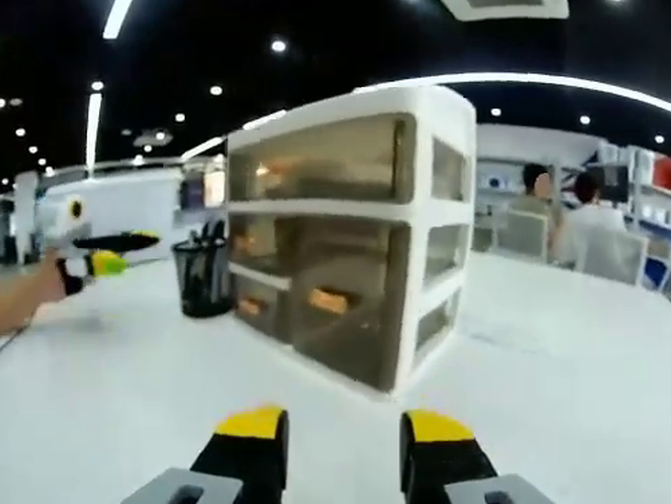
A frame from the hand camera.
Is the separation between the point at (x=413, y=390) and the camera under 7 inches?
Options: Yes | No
No
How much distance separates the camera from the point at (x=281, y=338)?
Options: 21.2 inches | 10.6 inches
10.6 inches
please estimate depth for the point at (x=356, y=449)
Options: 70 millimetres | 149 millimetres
149 millimetres
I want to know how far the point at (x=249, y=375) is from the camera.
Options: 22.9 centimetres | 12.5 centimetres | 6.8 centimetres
22.9 centimetres
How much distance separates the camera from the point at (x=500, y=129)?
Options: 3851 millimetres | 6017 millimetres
3851 millimetres
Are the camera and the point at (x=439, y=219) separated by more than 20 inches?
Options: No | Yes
No
